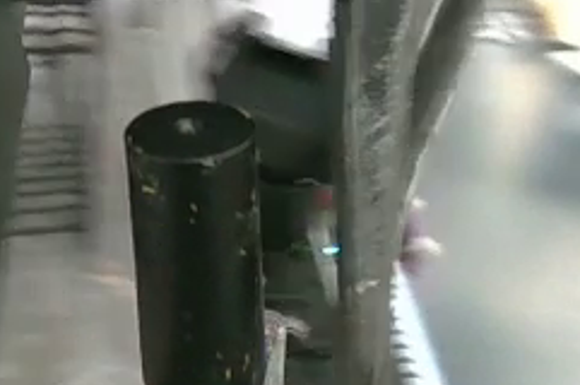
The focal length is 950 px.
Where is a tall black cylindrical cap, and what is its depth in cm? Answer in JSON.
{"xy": [193, 162], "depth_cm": 9.6}
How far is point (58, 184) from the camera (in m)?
0.608
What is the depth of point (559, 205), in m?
0.666
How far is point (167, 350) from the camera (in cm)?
11.0
